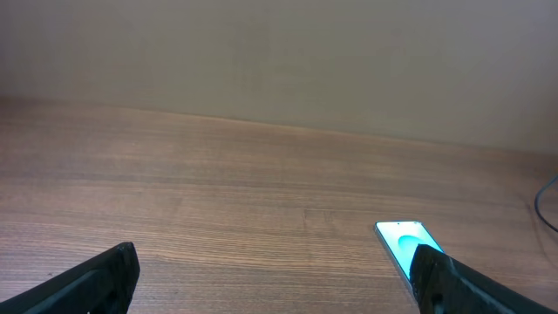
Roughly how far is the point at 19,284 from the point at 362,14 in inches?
23.98

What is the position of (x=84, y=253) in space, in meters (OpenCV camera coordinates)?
(-0.197, 0.096, 0.282)

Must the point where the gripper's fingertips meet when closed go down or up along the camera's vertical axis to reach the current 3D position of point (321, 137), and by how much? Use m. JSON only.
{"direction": "up", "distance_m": 0.077}

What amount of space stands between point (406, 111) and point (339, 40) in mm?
223

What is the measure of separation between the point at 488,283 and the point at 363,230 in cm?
31.4

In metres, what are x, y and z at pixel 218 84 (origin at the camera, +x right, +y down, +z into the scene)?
(-0.127, -0.153, 0.588)

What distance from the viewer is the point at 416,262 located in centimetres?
9.4

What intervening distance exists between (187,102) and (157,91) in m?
0.063

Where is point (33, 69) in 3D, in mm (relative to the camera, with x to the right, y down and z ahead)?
(-489, -176, 556)

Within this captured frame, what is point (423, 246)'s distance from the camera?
91mm

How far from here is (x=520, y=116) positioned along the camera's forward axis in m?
0.644

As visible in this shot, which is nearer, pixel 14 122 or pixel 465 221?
pixel 465 221

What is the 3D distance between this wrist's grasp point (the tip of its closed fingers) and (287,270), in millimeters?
220

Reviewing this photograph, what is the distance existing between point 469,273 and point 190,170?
0.406 meters

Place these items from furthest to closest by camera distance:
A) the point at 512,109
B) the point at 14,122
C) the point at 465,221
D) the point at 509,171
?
the point at 512,109
the point at 509,171
the point at 14,122
the point at 465,221

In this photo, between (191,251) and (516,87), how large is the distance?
0.728 meters

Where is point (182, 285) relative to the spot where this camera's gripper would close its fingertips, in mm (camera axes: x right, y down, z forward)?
(-91, 88, 172)

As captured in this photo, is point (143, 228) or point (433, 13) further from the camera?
point (433, 13)

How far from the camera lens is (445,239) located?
374mm

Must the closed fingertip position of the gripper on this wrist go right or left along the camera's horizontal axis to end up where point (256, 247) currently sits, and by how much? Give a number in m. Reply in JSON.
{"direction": "left", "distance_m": 0.025}

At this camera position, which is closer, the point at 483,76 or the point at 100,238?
the point at 100,238

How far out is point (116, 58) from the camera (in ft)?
1.819

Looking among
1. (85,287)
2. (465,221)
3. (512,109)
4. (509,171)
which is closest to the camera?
(85,287)

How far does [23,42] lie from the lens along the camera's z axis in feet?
1.743

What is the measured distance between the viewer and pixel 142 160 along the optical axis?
0.436 m

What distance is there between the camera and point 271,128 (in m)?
0.609

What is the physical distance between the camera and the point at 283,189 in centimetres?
42.3
